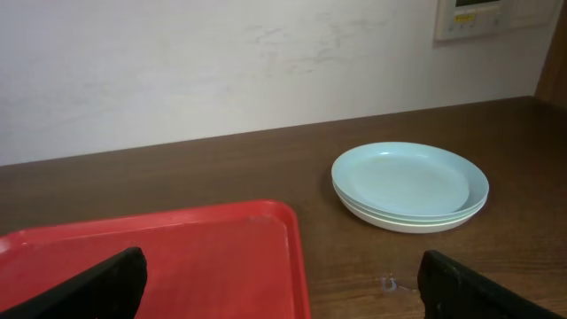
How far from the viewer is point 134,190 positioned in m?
0.477

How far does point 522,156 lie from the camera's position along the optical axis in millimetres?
426

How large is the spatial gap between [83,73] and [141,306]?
1.610ft

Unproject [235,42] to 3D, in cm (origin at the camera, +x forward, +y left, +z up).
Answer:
(55.2, 8.8, 22.2)

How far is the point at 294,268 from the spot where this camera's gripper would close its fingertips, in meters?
0.201

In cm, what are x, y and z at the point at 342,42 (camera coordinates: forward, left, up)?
(56.6, -12.1, 22.8)

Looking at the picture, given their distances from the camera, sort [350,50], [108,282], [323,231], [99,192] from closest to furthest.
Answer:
[108,282], [323,231], [99,192], [350,50]

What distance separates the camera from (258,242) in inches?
13.08

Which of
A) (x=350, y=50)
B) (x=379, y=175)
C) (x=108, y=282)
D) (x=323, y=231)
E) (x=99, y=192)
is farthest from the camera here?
(x=350, y=50)

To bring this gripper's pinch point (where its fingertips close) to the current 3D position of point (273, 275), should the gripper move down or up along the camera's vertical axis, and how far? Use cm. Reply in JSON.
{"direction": "down", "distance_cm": 8.3}

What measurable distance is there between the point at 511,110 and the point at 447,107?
0.374 feet

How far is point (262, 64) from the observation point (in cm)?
57.4

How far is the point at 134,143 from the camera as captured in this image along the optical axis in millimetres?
633

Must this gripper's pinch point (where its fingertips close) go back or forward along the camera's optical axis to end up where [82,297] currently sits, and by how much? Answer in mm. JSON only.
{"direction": "back", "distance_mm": 28}

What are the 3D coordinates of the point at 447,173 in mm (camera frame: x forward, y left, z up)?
(392, -229, -20)

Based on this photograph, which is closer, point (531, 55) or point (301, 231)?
point (301, 231)

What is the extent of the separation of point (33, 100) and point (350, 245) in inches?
26.49

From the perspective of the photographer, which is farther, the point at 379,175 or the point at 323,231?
the point at 379,175

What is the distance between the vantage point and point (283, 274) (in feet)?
0.948

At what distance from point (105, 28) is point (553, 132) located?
0.805 meters

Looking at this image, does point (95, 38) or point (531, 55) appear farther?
point (531, 55)

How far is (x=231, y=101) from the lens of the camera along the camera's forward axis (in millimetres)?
604

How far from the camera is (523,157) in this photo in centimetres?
42.3

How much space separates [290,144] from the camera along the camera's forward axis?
557 mm

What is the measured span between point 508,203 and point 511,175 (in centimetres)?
6.8

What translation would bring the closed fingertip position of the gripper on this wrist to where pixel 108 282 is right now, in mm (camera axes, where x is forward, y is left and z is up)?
(-19, 45, 2)

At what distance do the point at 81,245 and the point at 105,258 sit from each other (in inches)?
2.09
